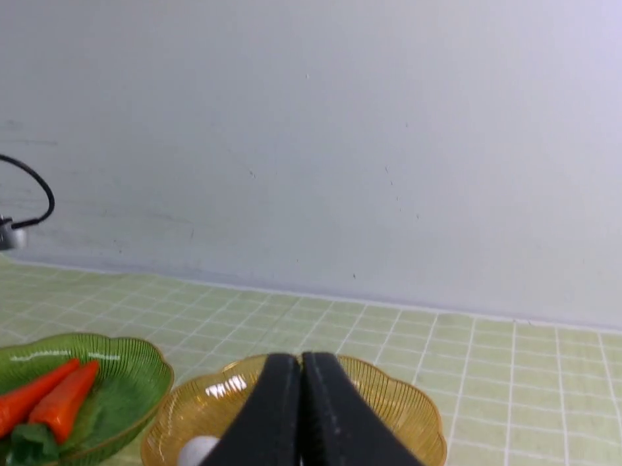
Which is further off, the point at x=170, y=91 or the point at x=619, y=40? -> the point at x=170, y=91
Compute the depth of the point at x=319, y=41 in camera coordinates. -> 30.1 inches
Need the farther of the point at x=551, y=334 and the point at x=81, y=164 from the camera. -> the point at x=81, y=164
For this image, determine the depth of the point at x=312, y=373. -> 4.1 inches
Distance between the point at x=81, y=164 and the point at x=312, y=373 please -> 36.4 inches
The point at x=344, y=282 — depth? -> 34.2 inches
Work out how far the point at x=170, y=91 is from the point at x=344, y=282. -> 14.7 inches
